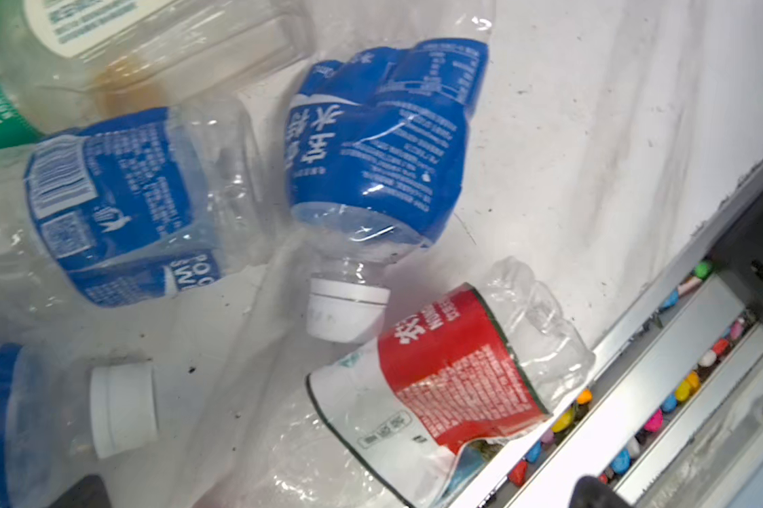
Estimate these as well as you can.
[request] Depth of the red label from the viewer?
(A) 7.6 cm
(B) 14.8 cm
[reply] B
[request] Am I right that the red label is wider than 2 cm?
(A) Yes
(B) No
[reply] A
